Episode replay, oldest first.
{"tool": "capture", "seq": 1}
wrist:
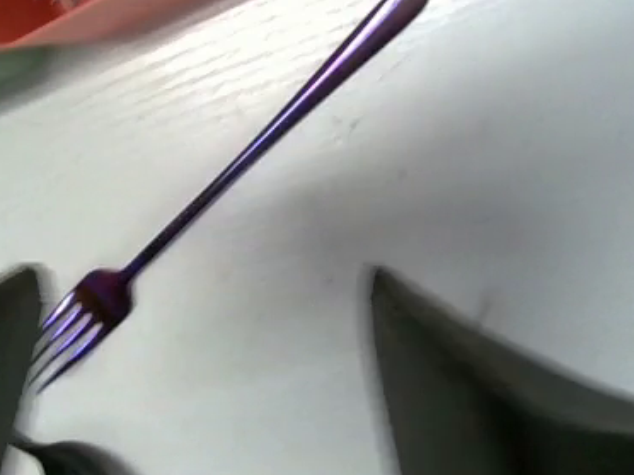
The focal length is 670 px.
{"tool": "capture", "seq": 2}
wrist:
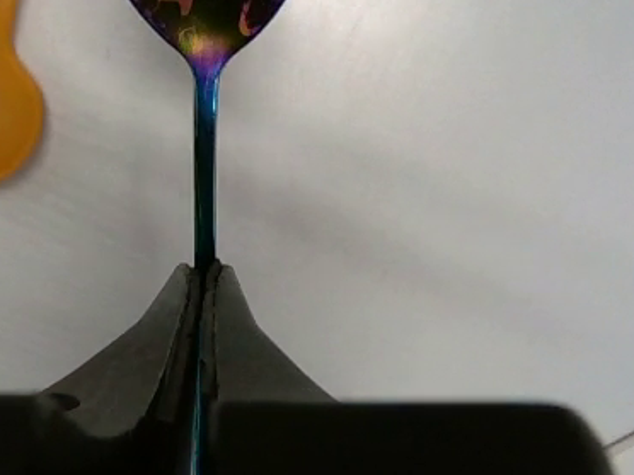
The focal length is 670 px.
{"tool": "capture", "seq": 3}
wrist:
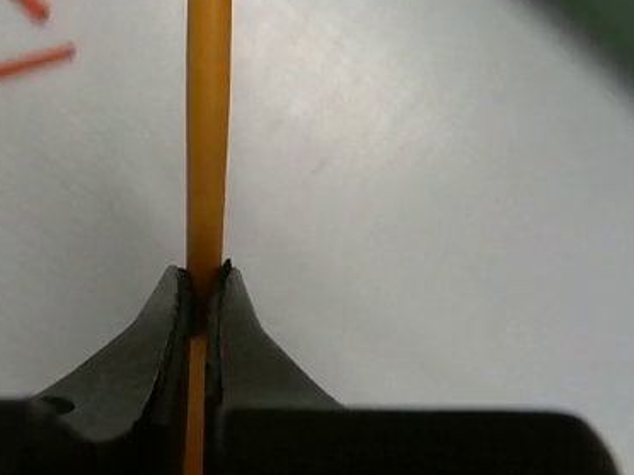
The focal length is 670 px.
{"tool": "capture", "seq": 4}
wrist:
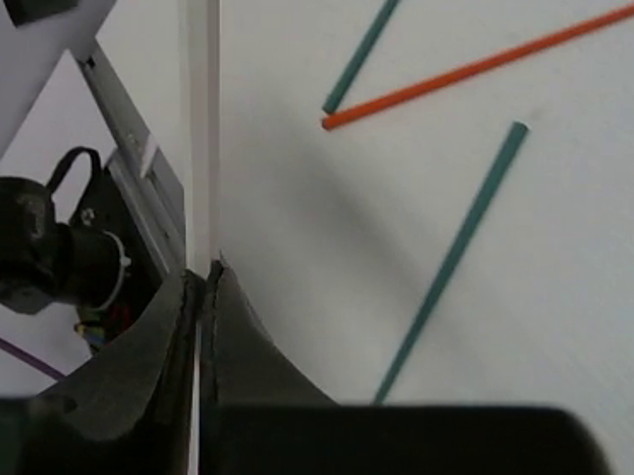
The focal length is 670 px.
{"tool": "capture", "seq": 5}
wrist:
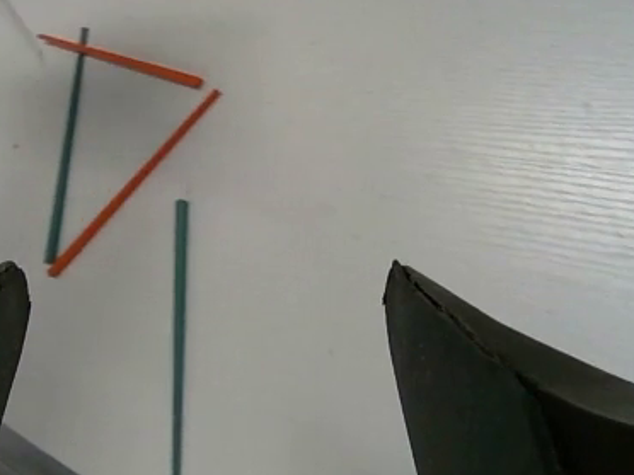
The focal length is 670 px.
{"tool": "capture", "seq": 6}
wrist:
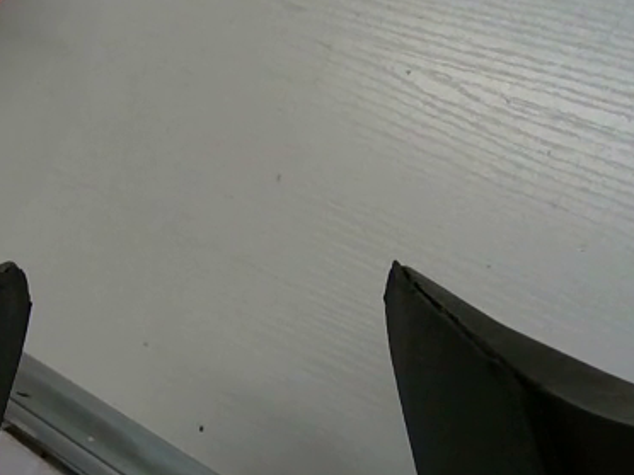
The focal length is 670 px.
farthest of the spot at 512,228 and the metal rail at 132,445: metal rail at 132,445
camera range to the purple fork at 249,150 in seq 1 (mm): 241
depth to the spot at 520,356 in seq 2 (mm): 251
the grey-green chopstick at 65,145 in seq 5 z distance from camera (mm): 494
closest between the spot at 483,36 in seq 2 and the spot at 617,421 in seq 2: spot at 483,36 in seq 2
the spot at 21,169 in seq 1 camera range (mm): 256
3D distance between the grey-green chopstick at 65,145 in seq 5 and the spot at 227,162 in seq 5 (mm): 160
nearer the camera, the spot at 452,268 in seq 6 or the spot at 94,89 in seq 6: spot at 452,268 in seq 6
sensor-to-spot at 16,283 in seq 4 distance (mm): 431
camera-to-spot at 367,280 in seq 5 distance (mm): 357
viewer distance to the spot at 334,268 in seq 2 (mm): 233
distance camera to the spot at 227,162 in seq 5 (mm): 415
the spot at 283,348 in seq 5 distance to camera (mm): 375
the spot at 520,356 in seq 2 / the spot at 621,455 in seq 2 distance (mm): 59
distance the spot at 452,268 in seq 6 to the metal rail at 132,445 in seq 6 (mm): 173
